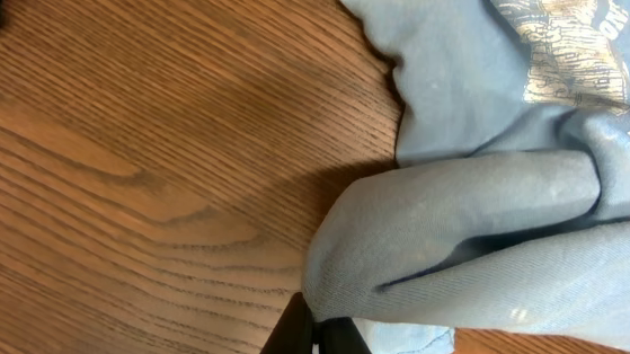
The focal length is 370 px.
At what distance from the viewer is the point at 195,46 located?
0.598 ft

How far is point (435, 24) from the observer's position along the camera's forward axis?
0.572ft

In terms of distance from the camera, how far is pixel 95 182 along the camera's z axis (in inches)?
7.40

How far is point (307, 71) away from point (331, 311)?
0.132 meters

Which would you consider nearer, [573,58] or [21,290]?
[573,58]

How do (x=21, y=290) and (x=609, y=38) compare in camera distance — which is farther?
(x=21, y=290)

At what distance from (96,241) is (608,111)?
26.3 cm

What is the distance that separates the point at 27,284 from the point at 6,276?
12 mm

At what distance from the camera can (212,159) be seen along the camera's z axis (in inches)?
7.38

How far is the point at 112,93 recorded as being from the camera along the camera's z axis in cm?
18.4

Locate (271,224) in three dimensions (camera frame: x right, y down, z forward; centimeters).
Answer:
(-2.3, 2.5, 19.1)

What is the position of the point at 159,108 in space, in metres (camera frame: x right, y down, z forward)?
(-0.078, -0.034, 0.185)

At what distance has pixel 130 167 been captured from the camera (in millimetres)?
187

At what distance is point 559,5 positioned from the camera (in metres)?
0.172

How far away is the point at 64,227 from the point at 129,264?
1.49 inches

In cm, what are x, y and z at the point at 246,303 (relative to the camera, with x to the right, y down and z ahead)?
(-3.7, 6.8, 19.4)

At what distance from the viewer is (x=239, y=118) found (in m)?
0.186

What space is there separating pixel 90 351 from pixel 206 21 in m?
0.184

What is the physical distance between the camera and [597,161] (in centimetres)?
16.8

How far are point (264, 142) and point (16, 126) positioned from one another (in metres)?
0.125
